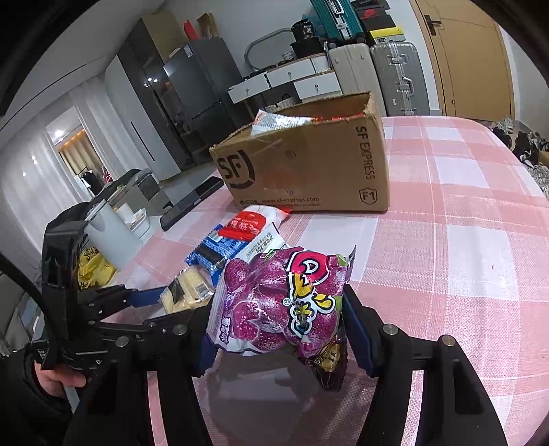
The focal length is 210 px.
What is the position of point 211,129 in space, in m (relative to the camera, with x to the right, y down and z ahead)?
(-0.771, -1.156, 1.956)

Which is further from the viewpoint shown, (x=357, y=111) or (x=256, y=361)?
(x=357, y=111)

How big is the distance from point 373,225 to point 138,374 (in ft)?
0.692

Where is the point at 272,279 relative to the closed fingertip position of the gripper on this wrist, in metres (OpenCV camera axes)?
(-0.006, -0.018, -0.034)

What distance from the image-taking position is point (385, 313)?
0.431ft

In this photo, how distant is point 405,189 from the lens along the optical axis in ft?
0.699

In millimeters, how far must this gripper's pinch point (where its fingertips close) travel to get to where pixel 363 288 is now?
65

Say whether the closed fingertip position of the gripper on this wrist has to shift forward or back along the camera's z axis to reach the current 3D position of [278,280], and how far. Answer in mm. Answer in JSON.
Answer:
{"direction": "back", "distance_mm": 34}

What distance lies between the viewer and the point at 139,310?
0.233 m

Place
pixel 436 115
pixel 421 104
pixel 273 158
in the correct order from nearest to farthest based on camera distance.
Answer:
1. pixel 273 158
2. pixel 421 104
3. pixel 436 115

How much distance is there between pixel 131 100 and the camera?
1.918 m

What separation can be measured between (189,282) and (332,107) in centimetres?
30.2

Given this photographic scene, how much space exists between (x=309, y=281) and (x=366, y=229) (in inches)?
4.94

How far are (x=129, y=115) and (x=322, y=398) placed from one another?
3.680 meters

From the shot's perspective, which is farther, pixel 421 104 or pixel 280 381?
pixel 421 104

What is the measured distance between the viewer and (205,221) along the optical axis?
1.099ft

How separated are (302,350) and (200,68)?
2.255 metres

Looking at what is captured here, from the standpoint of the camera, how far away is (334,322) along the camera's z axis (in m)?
0.084

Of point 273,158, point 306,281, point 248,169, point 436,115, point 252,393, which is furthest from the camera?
point 436,115

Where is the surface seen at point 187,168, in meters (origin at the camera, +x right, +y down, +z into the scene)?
(-1.378, -0.995, 2.695)

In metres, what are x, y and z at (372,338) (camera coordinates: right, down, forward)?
(0.032, 0.037, 0.066)

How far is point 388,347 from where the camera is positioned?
0.061m

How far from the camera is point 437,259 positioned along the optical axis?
0.460ft

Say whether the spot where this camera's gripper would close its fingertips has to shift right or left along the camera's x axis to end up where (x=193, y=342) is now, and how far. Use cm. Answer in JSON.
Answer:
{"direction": "left", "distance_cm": 3.3}

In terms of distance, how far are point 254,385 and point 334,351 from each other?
0.083 m

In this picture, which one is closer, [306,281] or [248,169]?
[306,281]

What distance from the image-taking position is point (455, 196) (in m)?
0.174
